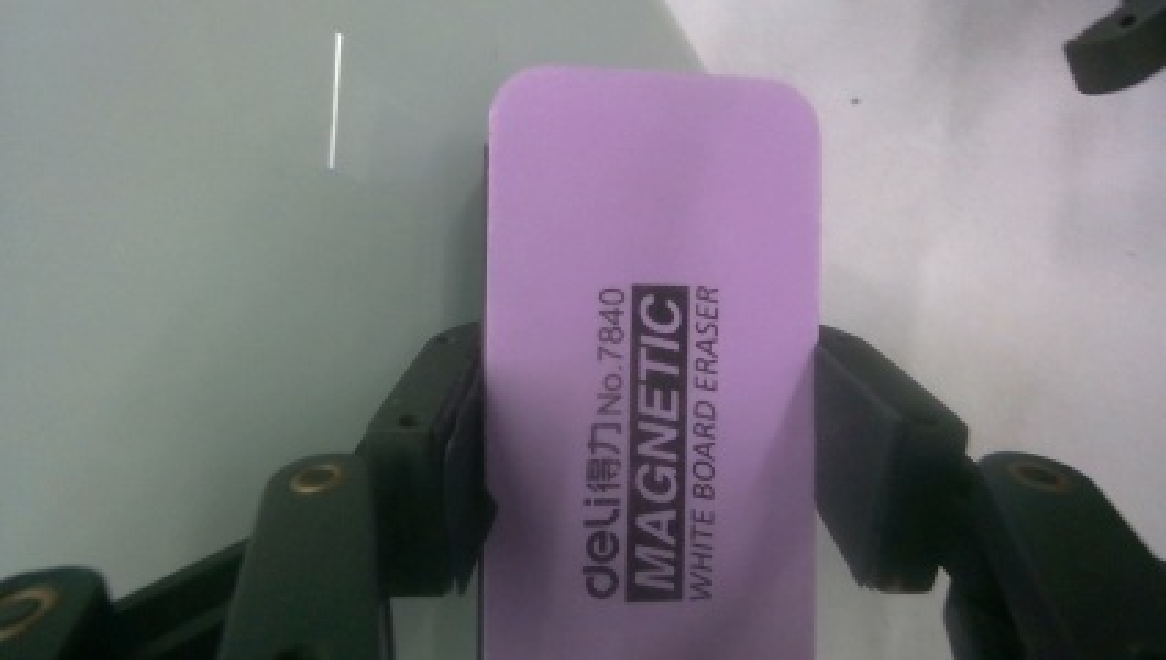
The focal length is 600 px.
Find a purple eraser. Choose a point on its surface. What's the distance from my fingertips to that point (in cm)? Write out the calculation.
Where the fingertips would meet: pixel (634, 370), depth ≈ 11.4 cm
Purple eraser: pixel (653, 240), depth ≈ 8.0 cm
Forward = object depth - fingertip depth = 8.0 - 11.4 = -3.4 cm
Right of the fingertips ≈ 0.0 cm
Down from the fingertips ≈ -2.0 cm
Distance = sqrt(forward^2 + right^2 + down^2) = sqrt((-3.4)^2 + 0.0^2 + (-2.0)^2) = 3.9 cm
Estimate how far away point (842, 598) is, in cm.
16.4
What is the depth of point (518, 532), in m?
0.078
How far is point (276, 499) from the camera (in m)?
0.060
